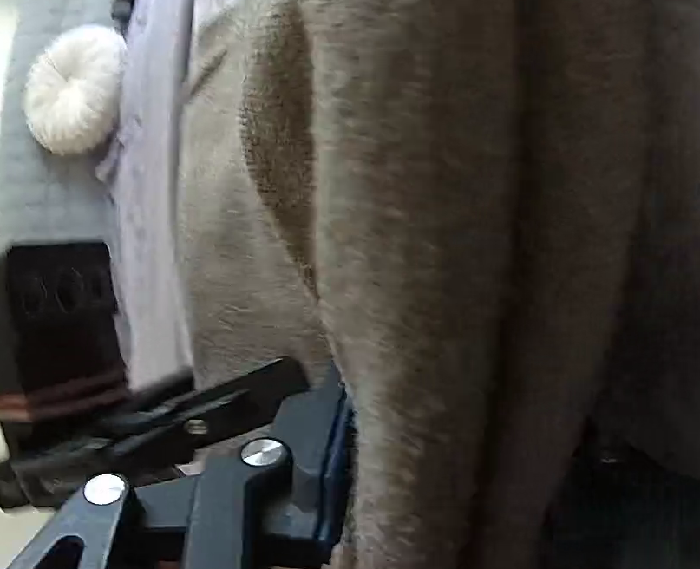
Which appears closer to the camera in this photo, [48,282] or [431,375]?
[431,375]

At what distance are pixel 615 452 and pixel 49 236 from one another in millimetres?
1624

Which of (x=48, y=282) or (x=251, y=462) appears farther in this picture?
(x=48, y=282)

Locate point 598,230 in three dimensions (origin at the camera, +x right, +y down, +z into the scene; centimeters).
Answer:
(3.1, -0.6, 6.2)

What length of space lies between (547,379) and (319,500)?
0.130 ft

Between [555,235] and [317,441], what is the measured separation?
2.11 inches

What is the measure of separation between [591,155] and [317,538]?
0.066 m

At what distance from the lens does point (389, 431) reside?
0.226 feet

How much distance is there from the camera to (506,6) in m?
0.056

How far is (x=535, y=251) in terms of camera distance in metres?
0.065

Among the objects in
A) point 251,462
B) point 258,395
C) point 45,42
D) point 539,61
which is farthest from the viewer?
point 45,42

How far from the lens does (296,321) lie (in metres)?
0.164

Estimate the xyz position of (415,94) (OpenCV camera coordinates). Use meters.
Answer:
(0.007, -0.021, 0.058)

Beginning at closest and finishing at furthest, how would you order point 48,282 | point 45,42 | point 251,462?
point 251,462
point 48,282
point 45,42

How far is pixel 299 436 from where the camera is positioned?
0.094m

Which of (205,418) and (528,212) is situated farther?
(205,418)

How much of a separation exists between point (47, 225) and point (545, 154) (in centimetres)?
163.5

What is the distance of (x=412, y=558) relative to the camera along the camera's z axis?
70 millimetres

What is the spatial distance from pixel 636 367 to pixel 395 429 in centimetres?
4.9

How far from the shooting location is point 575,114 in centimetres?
5.9

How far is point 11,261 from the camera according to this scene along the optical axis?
0.611 feet

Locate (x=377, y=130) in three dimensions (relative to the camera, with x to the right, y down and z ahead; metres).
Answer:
(0.003, -0.018, 0.060)

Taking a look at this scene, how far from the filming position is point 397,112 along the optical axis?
5.9 centimetres
